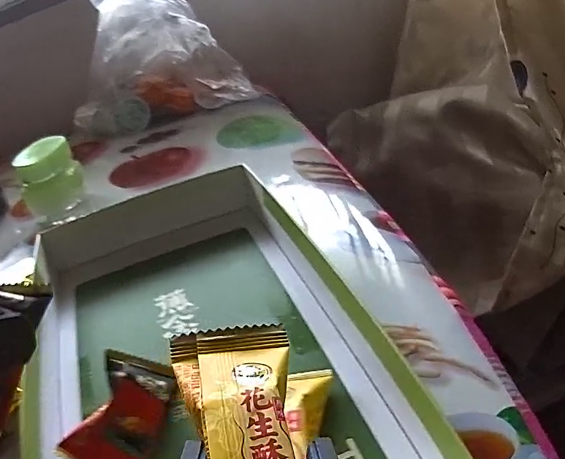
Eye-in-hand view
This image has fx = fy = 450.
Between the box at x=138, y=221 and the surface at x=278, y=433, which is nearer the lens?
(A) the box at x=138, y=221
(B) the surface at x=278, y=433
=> (B)
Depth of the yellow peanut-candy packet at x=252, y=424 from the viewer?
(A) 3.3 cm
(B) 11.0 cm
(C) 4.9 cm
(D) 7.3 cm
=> (B)
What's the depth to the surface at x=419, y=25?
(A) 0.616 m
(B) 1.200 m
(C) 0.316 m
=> (A)
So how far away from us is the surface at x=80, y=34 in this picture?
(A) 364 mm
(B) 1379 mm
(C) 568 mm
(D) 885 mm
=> (C)
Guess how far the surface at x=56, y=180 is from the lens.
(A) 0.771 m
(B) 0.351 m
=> (B)
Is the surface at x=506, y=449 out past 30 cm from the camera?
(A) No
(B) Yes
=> (A)
